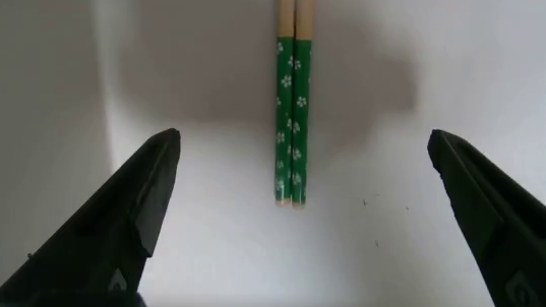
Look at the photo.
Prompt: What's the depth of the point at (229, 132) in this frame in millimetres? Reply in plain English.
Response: From the lens, the point at (229, 132) is about 167 mm away.

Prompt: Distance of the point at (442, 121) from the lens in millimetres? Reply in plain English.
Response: Measured from the camera, the point at (442, 121) is 163 mm away.

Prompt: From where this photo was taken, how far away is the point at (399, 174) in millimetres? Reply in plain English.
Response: From the lens, the point at (399, 174) is about 170 mm away.

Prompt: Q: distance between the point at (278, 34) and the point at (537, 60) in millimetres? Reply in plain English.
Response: From the point at (278, 34) to the point at (537, 60) it is 124 mm.

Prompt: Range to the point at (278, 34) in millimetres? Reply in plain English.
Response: The z-distance from the camera to the point at (278, 34) is 152 mm.

